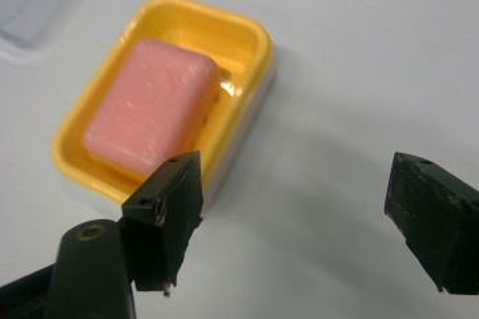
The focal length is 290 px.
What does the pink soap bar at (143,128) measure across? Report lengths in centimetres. 5.5cm.
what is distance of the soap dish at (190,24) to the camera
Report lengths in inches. 7.5in.
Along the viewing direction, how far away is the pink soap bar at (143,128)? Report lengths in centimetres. 15.3cm.
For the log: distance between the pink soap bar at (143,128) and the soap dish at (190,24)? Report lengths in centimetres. 8.4cm.
